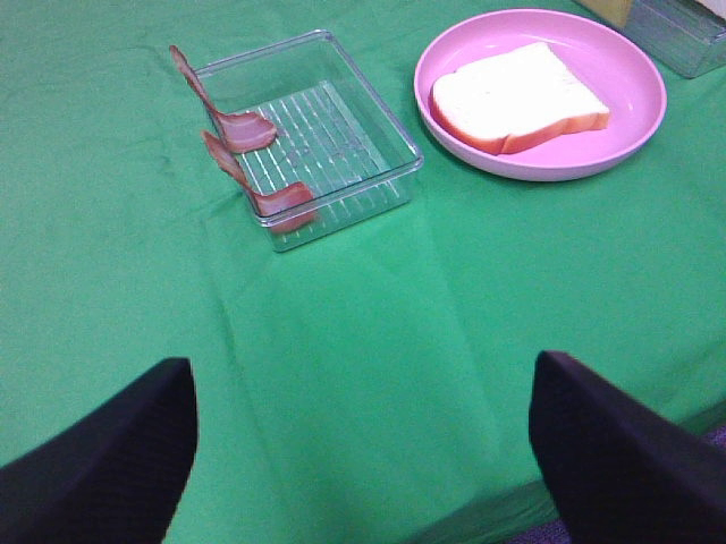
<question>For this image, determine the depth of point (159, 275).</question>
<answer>Close to 42.0 cm.</answer>
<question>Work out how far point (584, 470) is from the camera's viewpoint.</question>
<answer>9.7 cm.</answer>
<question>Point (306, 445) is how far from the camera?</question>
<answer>Point (306, 445) sits about 34.3 cm away.</answer>
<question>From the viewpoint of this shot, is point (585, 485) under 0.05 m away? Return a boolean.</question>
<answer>false</answer>
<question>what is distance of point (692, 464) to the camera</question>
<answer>I'd say 7.6 cm.</answer>
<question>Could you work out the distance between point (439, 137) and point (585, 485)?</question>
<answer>They're about 39.0 cm apart.</answer>
